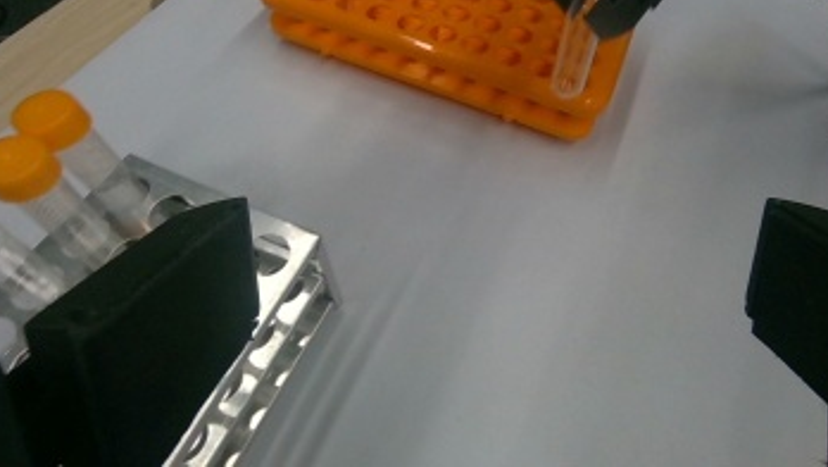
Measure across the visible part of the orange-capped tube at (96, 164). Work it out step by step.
Physical size ≈ 6.0 cm
Opposite edges: (29, 97), (144, 212)
Apparent size = sqrt((144 - 29)^2 + (212 - 97)^2) = 163 px
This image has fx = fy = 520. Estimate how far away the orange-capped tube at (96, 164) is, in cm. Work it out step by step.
Distance = focal length * physical size / apparent size = 520 * 6.0 / 163 = 19.1 cm
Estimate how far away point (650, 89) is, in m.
0.378
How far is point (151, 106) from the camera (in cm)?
34.2
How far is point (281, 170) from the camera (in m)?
0.321
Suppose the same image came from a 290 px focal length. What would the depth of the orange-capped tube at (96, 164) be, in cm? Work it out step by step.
Distance = focal length * physical size / apparent size = 290 * 6.0 / 163 = 10.7 cm
